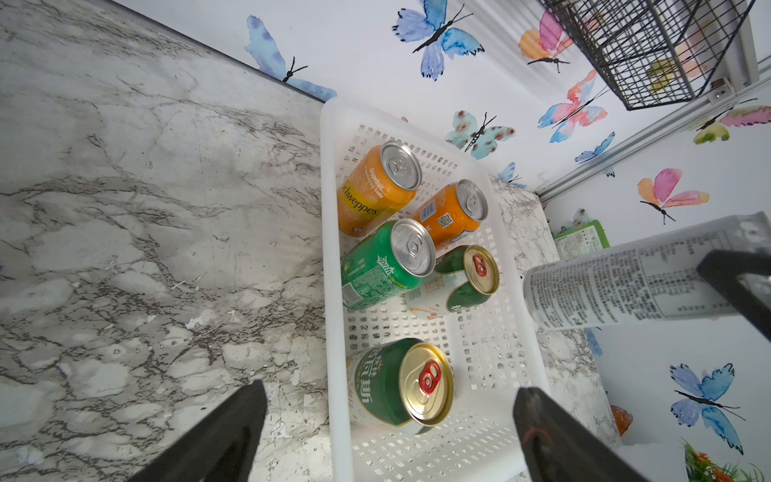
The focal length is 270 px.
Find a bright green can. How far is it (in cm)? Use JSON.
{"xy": [386, 266], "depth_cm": 23.1}
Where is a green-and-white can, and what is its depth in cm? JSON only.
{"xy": [461, 283], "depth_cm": 27.7}
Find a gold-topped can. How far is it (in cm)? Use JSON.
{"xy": [400, 374], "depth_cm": 18.6}
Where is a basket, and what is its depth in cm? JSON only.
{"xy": [486, 338], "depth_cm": 35.4}
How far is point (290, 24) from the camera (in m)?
0.343
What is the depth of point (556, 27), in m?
0.394
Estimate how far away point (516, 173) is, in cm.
67.5
